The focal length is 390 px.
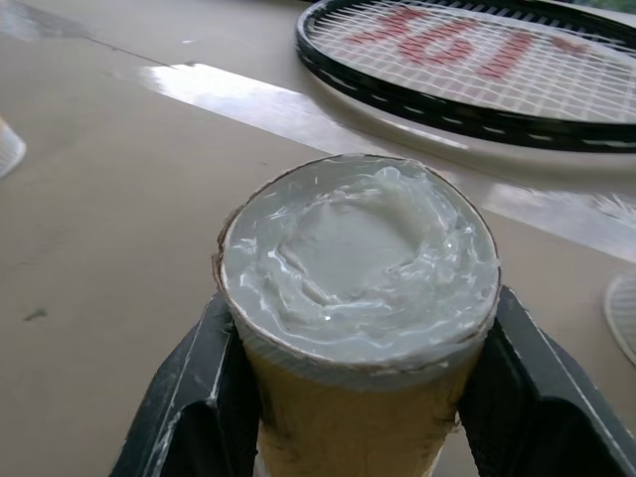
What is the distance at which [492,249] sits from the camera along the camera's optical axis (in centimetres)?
6.6

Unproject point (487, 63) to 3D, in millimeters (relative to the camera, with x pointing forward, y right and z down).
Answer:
(298, 134, -134)

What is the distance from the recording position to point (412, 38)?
1.074ft

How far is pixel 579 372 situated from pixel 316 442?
0.045 meters

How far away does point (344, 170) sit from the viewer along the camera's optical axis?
0.262 ft

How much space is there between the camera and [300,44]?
0.294 m

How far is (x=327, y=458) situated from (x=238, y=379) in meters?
0.024

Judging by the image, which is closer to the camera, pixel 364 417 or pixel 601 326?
pixel 364 417

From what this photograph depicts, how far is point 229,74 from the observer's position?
0.942ft

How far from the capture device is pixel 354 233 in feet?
0.236

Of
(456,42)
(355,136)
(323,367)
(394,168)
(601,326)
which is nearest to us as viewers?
(323,367)

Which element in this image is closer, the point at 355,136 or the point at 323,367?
the point at 323,367

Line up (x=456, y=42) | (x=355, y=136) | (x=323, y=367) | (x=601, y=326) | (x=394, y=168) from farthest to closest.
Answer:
1. (x=456, y=42)
2. (x=355, y=136)
3. (x=601, y=326)
4. (x=394, y=168)
5. (x=323, y=367)

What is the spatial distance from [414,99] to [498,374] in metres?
0.194

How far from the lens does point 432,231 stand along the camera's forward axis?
0.229 feet

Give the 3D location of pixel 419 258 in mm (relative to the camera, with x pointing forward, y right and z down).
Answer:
(68, 18, 4)

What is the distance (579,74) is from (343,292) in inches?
12.74

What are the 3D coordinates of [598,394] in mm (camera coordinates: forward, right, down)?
(58, 43, 23)

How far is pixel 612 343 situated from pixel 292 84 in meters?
0.234

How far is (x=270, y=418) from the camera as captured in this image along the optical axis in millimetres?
73

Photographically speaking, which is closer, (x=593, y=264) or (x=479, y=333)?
(x=479, y=333)

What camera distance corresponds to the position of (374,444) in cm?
6.8
